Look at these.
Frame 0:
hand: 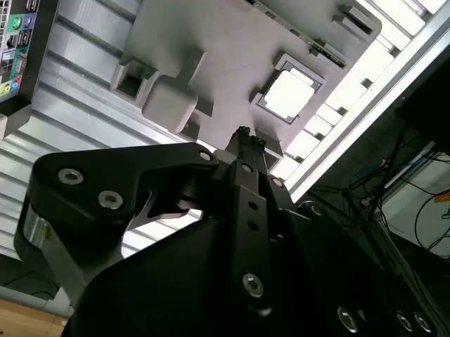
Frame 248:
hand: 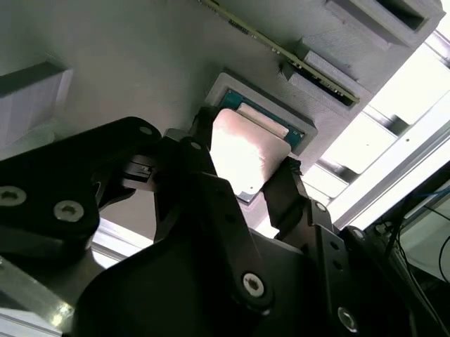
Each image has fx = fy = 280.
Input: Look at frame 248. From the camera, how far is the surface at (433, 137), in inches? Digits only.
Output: 6.3
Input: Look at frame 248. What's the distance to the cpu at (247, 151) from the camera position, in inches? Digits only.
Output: 5.8
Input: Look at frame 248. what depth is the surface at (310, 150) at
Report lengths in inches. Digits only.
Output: 6.4
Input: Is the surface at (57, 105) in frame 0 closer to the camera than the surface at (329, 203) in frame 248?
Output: No.
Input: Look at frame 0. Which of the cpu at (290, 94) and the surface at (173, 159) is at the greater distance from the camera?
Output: cpu at (290, 94)
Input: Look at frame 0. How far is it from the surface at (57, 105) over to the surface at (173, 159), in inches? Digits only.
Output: 11.8
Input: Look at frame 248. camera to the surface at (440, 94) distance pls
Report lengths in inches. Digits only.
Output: 5.8
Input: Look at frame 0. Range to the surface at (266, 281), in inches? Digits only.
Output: 2.6
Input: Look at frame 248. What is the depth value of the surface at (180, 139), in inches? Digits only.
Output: 4.6
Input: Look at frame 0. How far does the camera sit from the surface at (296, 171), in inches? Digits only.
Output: 14.9
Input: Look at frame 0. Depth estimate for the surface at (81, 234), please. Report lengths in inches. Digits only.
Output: 2.7
